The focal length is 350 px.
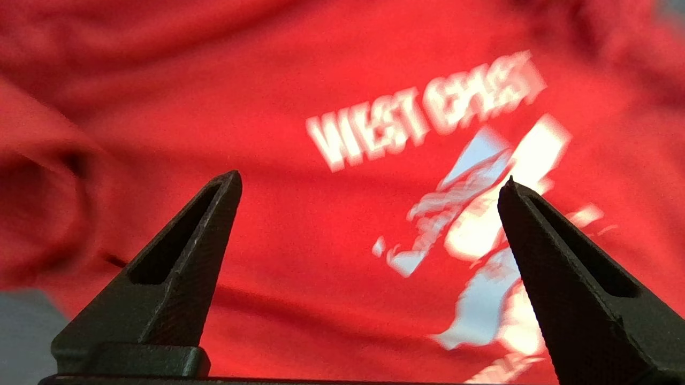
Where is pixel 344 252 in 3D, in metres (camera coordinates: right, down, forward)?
(0.002, 0.027, 0.172)

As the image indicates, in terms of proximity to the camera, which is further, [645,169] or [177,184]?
[645,169]

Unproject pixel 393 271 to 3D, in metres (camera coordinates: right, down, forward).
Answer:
(0.026, 0.038, 0.177)

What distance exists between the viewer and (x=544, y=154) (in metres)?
0.201

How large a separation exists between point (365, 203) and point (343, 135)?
0.036 metres

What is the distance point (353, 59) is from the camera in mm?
181

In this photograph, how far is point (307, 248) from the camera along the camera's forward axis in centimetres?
16.7

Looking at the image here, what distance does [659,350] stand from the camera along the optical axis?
6.3 centimetres

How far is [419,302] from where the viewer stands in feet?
0.583

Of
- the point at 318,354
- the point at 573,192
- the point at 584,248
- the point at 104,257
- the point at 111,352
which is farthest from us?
the point at 573,192

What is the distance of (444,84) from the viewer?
0.634 feet

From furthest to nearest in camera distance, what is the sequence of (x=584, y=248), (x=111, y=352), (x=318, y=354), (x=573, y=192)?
(x=573, y=192), (x=318, y=354), (x=584, y=248), (x=111, y=352)

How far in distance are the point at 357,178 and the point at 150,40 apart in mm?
109

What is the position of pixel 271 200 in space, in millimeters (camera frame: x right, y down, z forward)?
(-33, 2, 164)

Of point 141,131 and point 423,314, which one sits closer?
point 141,131

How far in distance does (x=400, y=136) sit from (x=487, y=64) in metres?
0.073

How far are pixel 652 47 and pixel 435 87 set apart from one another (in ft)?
0.541

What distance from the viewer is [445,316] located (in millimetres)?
180

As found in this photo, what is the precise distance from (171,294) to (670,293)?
288mm

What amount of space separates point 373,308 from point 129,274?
0.400ft

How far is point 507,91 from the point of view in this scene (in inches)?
7.94

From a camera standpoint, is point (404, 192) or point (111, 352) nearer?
point (111, 352)

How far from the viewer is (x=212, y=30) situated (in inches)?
6.09
